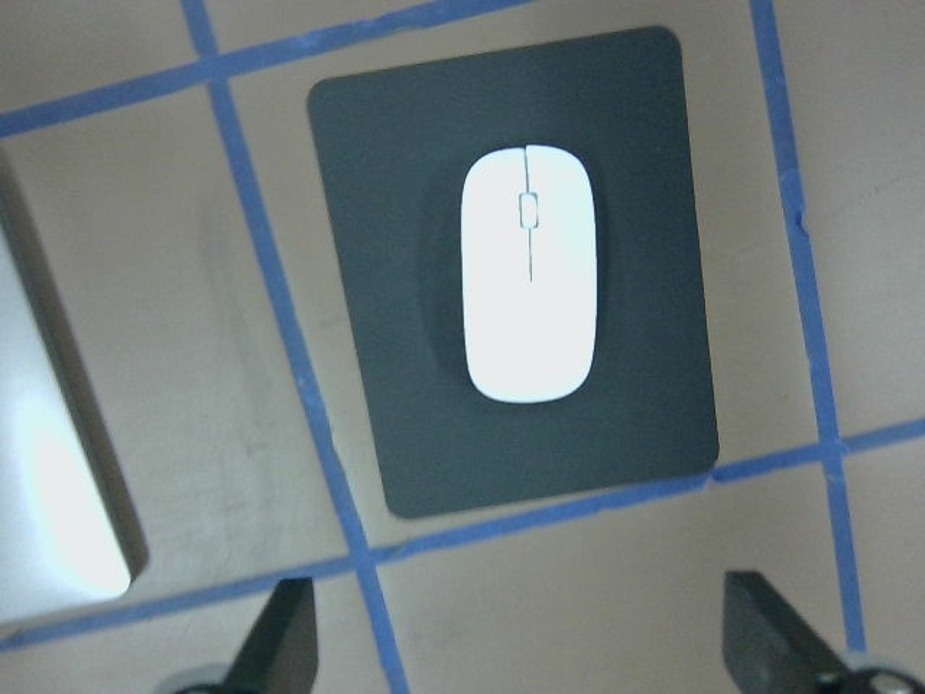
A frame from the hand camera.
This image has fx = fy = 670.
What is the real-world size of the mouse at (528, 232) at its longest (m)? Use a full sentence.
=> The length of the mouse at (528, 232) is about 0.114 m.
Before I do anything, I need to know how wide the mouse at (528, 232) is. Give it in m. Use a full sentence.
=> The estimated width of the mouse at (528, 232) is 0.060 m.
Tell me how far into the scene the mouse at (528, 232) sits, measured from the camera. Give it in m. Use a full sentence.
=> Measured from the camera, the mouse at (528, 232) is 0.295 m away.
